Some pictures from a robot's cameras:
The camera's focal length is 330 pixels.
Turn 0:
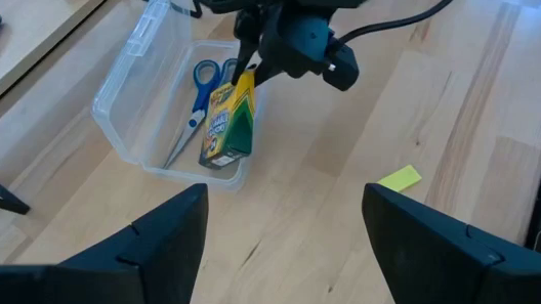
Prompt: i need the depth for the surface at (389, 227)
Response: Roughly 3.5 in

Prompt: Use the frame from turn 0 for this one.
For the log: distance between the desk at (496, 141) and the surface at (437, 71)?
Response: Roughly 4.7 in

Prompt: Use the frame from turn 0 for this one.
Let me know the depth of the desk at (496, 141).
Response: Roughly 16.0 in

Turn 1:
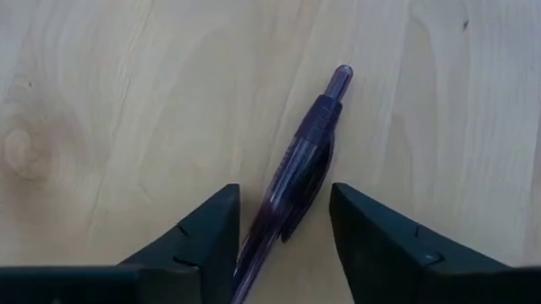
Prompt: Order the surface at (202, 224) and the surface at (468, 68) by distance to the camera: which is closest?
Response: The surface at (202, 224)

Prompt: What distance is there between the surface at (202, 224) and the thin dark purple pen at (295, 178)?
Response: Roughly 1.6 in

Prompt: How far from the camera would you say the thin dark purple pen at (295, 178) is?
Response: Roughly 4.3 in

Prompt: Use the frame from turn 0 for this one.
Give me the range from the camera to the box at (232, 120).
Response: Roughly 14.2 in

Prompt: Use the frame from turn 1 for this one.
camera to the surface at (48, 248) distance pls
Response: Roughly 4.6 in

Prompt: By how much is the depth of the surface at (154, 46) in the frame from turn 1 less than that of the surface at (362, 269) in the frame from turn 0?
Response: 8.9 in

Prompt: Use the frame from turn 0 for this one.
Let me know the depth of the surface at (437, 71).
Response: Roughly 18.1 in

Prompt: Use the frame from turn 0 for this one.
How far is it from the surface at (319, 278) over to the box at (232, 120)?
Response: Roughly 7.5 in

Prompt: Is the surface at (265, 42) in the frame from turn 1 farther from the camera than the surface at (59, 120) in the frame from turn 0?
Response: No

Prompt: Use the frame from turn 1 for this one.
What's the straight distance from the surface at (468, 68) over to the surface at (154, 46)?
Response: Roughly 4.6 in

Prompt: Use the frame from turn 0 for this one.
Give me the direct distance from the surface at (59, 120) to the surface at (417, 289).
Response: Roughly 21.2 in

